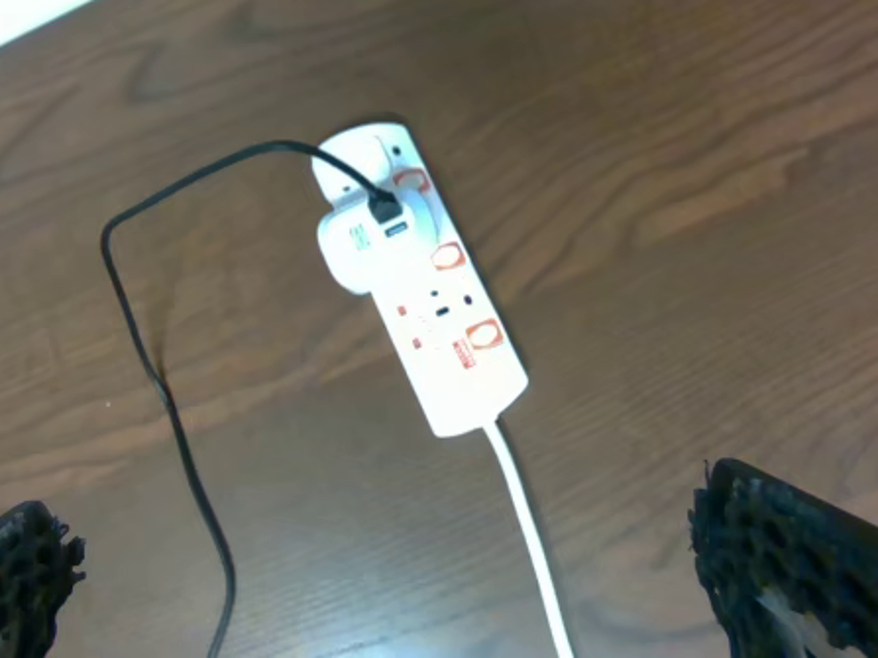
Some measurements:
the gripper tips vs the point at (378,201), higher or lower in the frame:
lower
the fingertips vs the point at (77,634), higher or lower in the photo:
higher
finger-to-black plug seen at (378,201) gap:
0.290 m
